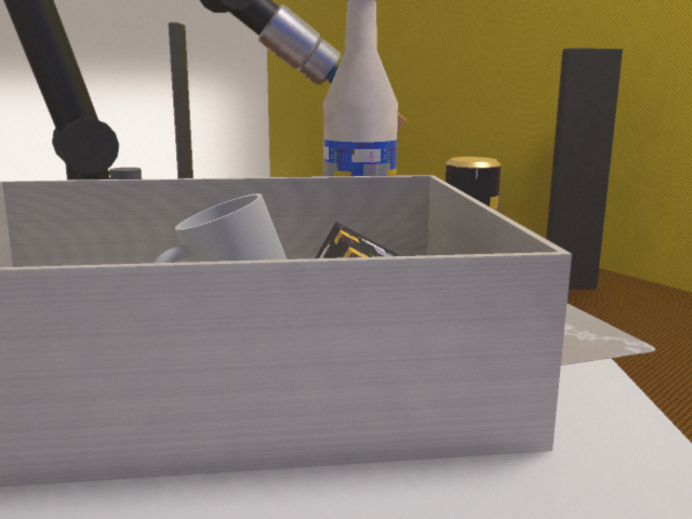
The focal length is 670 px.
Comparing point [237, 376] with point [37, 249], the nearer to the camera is point [237, 376].
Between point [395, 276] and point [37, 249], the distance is 16.0 inches.
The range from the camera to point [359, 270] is 13.8 inches.
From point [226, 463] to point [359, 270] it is 5.2 inches.
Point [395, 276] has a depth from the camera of 14.0 inches.
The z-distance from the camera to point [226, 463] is 14.6 inches.
